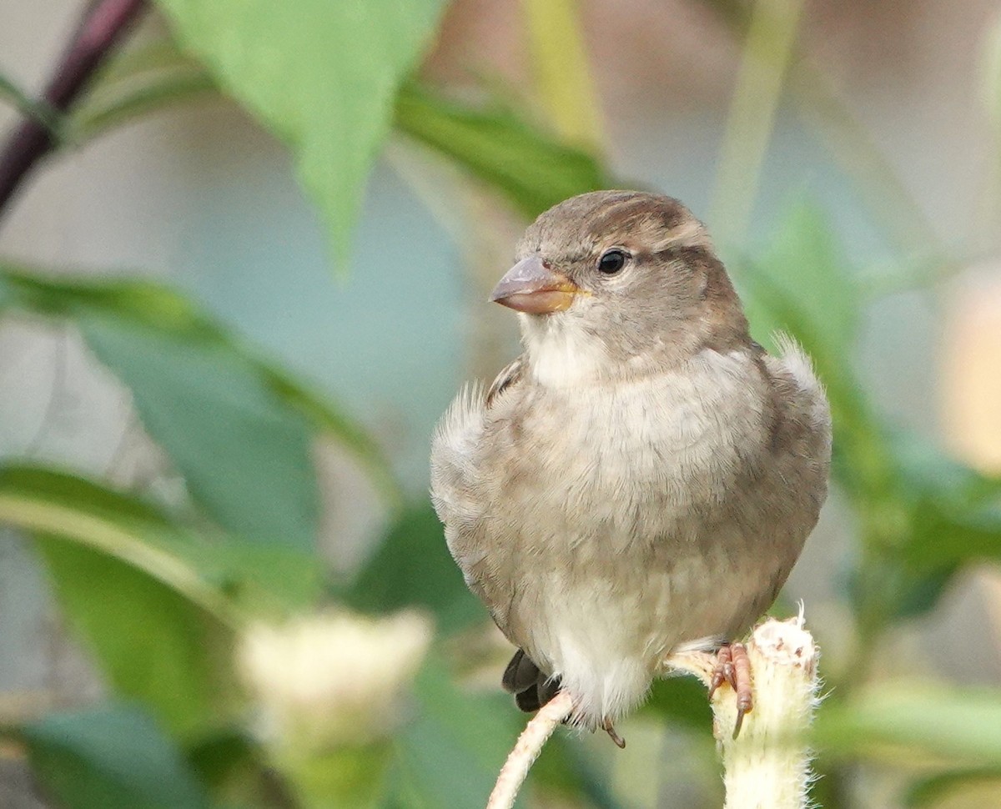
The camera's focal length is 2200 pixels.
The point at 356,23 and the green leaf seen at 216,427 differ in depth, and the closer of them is the point at 356,23.
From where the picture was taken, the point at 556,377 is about 342 mm away.
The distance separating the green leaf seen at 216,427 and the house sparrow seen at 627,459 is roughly 79 mm.
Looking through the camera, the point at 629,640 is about 330 mm away.
